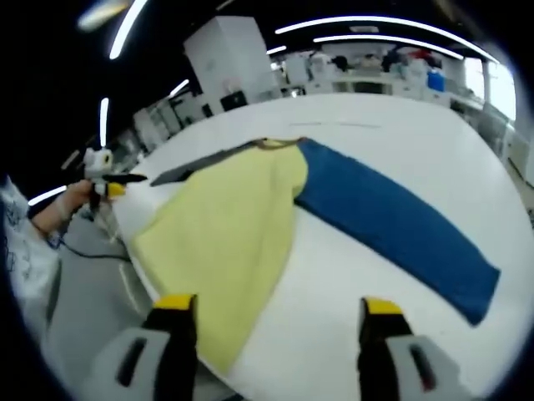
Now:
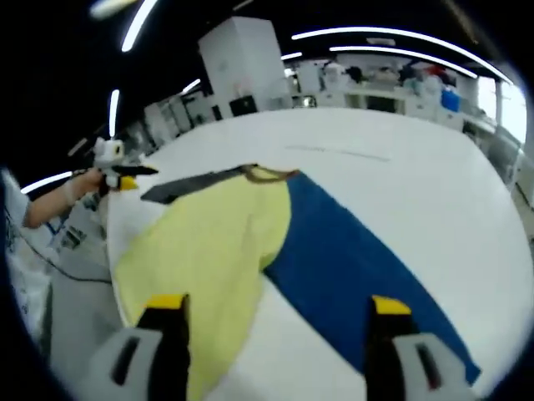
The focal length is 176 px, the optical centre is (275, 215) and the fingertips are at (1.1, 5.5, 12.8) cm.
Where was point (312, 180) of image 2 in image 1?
[318, 143]
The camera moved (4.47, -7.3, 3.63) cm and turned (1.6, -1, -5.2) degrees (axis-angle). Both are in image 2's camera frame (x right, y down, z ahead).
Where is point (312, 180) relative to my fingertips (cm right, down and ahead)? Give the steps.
Match in image 1: (318, 143)
Lens distortion: too large to triangulate
Depth ≈ 30.6 cm
Right of the camera ≈ 6.7 cm
Down from the camera ≈ -6.2 cm
Offset = (right, down, depth) - fingertips = (6.7, -6.2, 30.6) - (1.1, 5.5, 12.8) = (5.6, -11.7, 17.8) cm
If I closed now, would that point be between the fingertips? no
